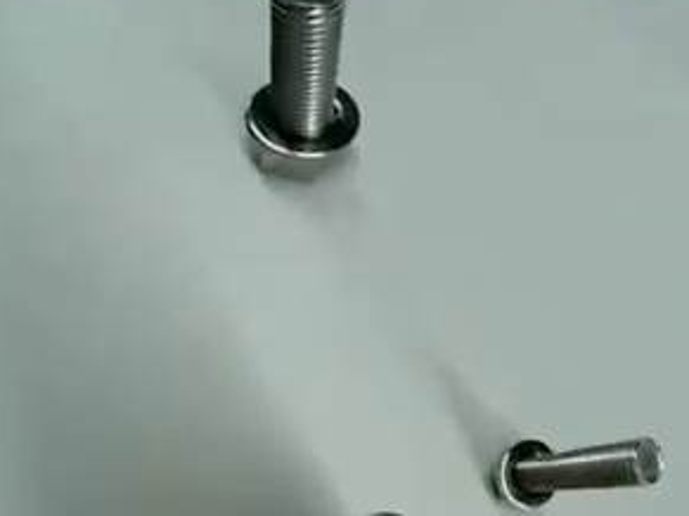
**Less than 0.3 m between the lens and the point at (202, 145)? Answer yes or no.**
Yes

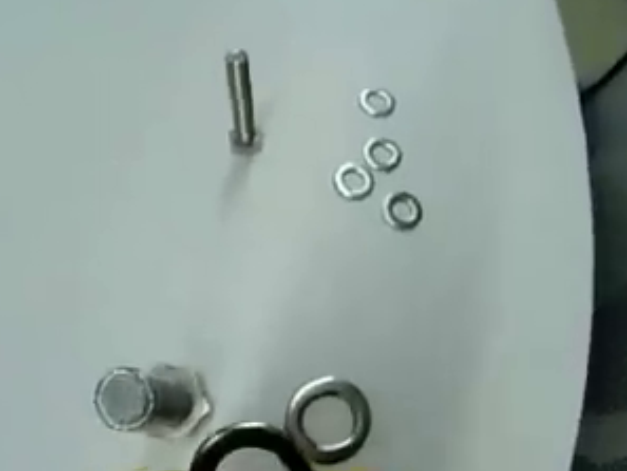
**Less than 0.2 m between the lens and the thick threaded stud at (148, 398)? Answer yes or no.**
Yes

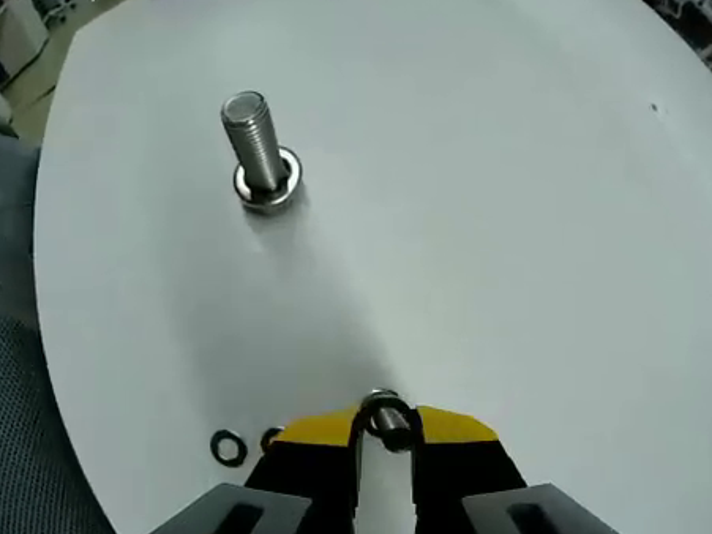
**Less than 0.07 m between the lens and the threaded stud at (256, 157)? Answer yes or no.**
No

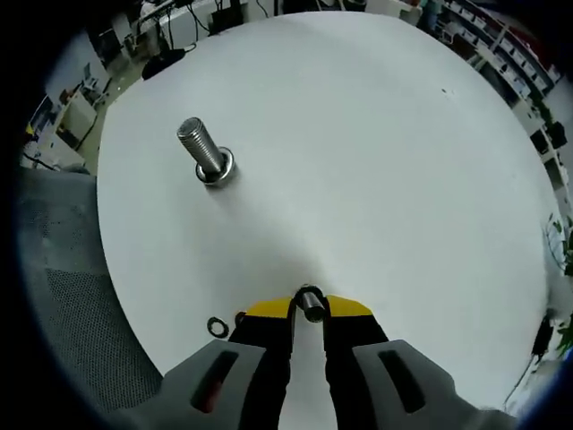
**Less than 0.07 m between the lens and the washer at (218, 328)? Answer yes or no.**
No

